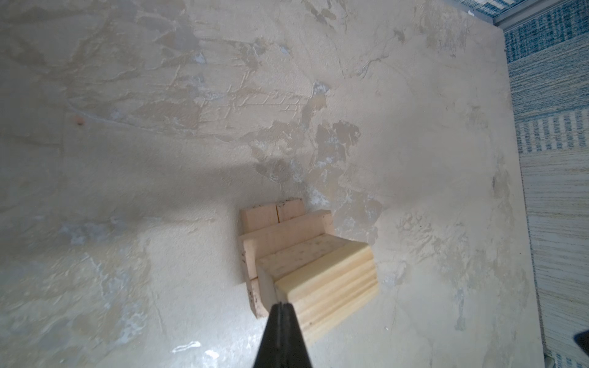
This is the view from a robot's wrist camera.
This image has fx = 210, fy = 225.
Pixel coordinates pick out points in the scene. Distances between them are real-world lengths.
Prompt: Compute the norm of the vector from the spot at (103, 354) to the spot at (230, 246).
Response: The distance is about 89 mm.

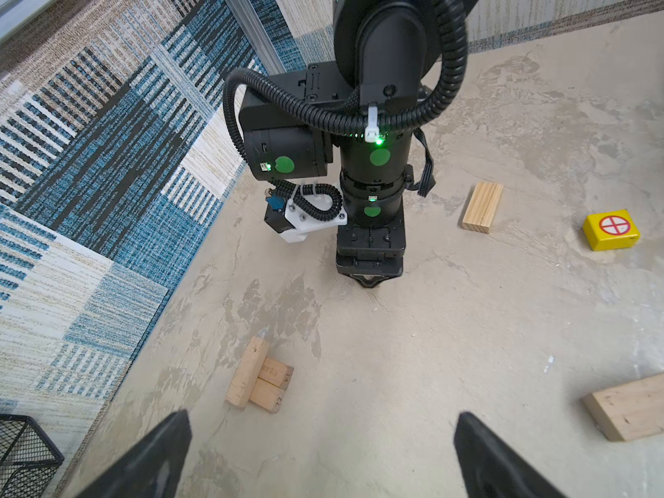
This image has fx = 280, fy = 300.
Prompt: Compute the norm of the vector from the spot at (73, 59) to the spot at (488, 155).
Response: The distance is about 623 mm.

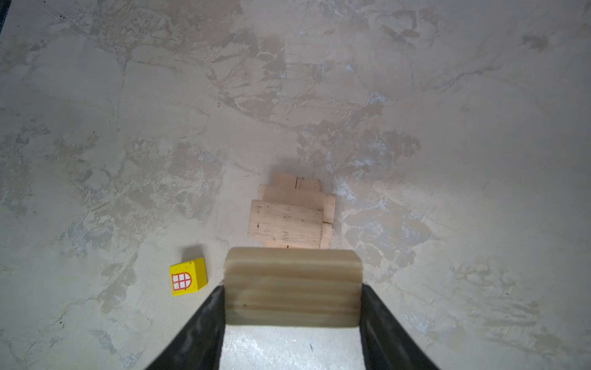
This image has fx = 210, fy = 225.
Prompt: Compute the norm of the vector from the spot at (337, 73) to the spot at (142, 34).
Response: The distance is about 274 mm.

